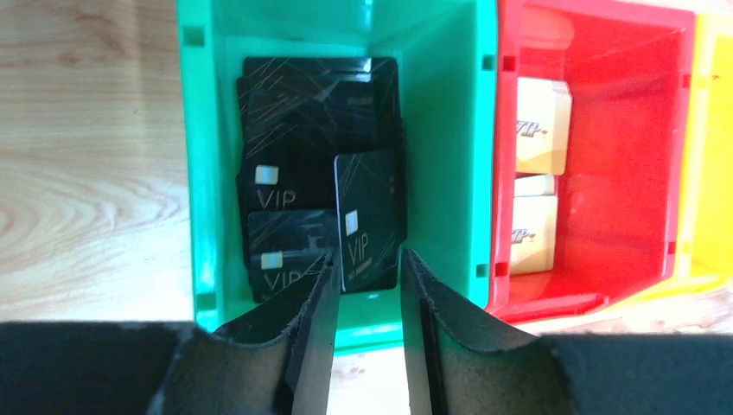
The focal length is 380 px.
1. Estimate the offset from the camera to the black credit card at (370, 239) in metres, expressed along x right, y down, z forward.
(-0.002, 0.016, 0.208)
